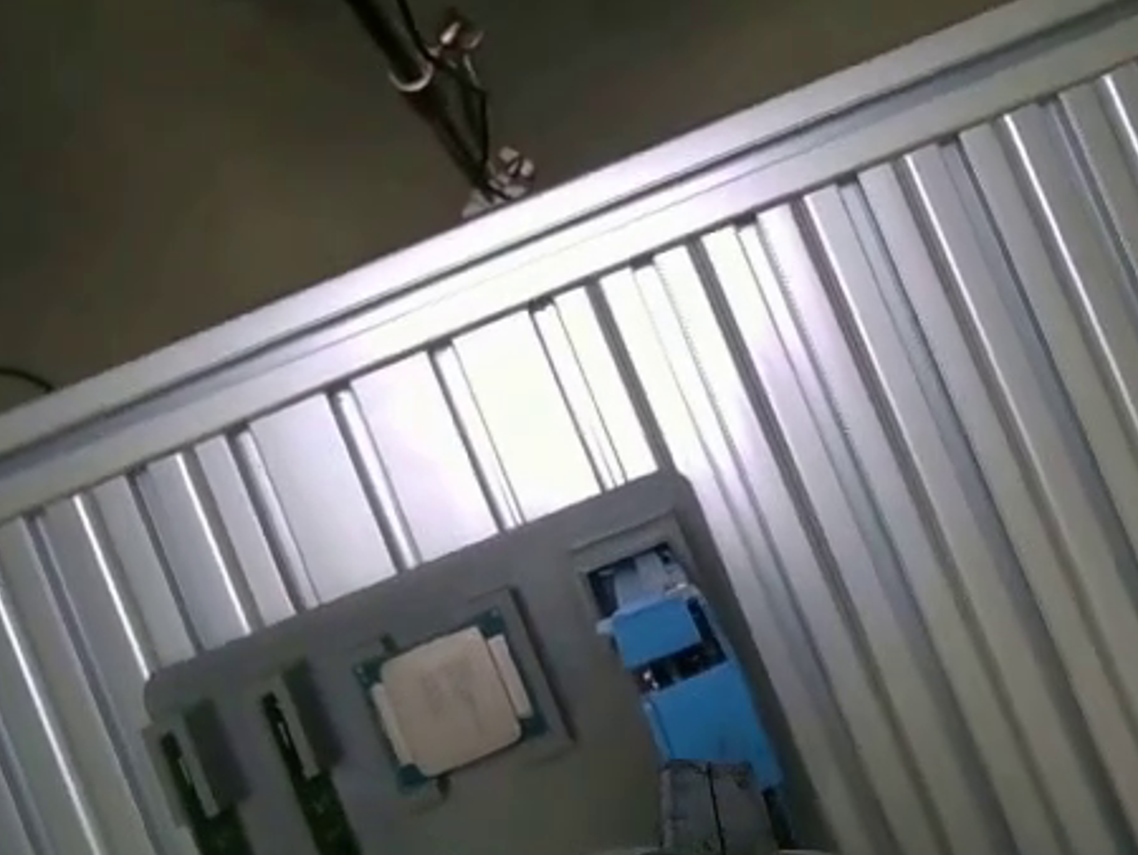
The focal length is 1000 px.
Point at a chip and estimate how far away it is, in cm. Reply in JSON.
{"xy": [446, 699], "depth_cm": 32.9}
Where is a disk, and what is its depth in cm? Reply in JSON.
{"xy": [684, 666], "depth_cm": 19.8}
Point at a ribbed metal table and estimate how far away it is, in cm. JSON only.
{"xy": [1033, 418], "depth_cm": 35.4}
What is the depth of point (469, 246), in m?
0.36
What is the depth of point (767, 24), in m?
1.19
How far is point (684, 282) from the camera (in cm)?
35.8
